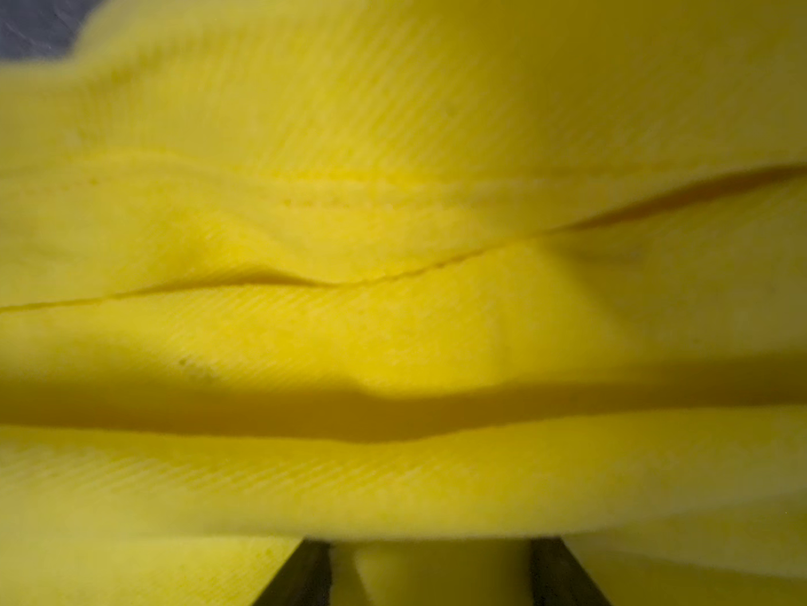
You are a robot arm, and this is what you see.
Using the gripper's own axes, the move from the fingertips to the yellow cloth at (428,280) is 0.1 cm to the right, 6.3 cm up and 1.0 cm forward.
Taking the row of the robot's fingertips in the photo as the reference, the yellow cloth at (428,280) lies above it.
